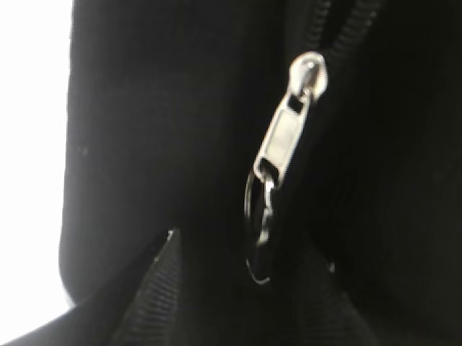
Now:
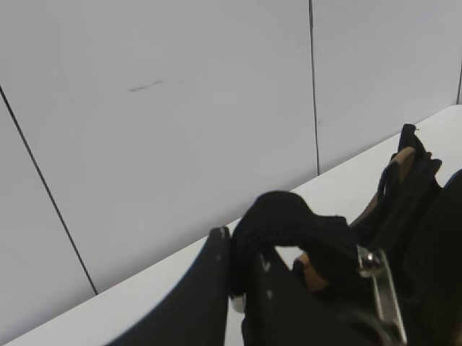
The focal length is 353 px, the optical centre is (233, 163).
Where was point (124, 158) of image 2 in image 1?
out of view
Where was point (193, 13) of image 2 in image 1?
out of view
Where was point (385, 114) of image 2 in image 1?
out of view
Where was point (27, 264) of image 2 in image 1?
out of view
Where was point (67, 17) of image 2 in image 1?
out of view
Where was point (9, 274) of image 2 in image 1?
out of view
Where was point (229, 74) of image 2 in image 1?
out of view
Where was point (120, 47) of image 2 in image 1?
out of view
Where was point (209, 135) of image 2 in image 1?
out of view
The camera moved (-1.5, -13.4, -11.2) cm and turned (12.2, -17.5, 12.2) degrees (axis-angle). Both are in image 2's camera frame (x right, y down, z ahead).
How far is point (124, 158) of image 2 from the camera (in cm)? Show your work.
Same point in image 1: out of view, so can't triangulate
Depth ≈ 50.7 cm
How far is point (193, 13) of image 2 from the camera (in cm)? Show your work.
Same point in image 1: out of view, so can't triangulate
Depth ≈ 49.0 cm
